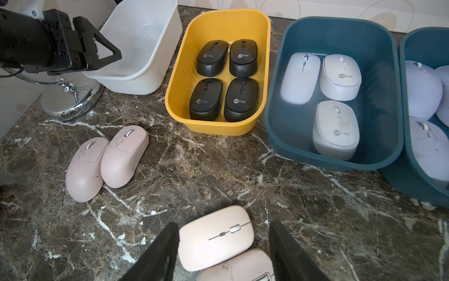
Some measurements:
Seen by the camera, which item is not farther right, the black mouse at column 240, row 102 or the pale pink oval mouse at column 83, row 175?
the pale pink oval mouse
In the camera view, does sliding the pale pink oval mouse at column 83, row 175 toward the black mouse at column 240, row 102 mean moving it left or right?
right
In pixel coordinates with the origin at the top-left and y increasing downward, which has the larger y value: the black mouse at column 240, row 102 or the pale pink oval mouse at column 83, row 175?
the pale pink oval mouse
